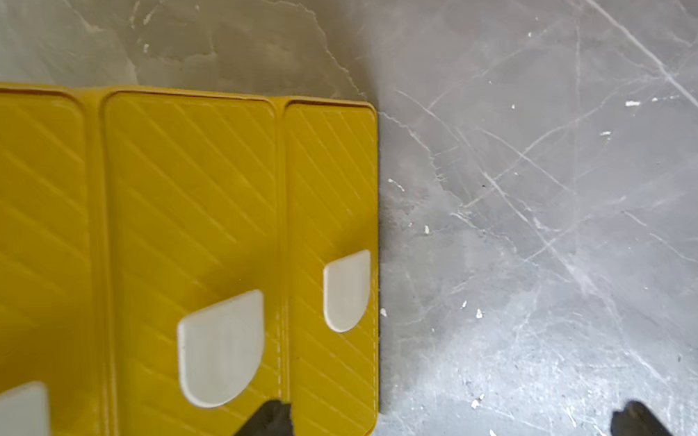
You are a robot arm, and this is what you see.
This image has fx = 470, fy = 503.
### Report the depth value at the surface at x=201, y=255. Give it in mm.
Approx. 196 mm.

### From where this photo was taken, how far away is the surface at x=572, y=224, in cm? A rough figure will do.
Approx. 22 cm.

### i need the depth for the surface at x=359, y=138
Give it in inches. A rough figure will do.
Approx. 10 in.

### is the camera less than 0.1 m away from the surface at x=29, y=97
No.

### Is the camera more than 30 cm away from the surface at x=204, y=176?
No.

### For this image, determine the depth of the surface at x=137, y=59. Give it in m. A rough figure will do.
Approx. 0.41 m.

